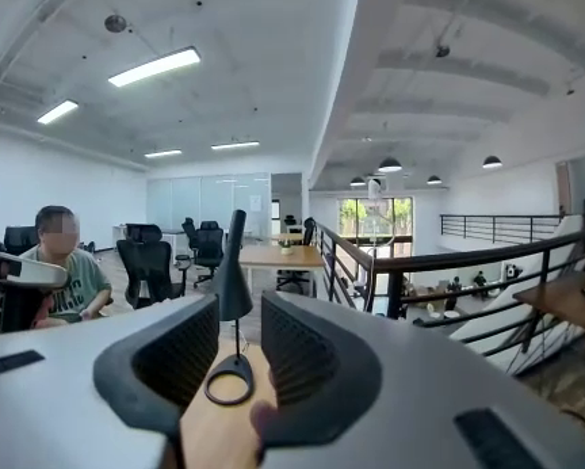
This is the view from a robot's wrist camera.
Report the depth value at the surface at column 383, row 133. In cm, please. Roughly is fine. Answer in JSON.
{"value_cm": 470}
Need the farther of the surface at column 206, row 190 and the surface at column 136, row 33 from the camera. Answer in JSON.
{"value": "surface at column 206, row 190"}
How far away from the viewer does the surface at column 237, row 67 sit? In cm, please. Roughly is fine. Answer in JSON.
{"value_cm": 251}
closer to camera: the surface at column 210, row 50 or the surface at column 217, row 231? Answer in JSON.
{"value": "surface at column 210, row 50"}
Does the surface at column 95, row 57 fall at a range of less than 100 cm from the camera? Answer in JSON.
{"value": false}
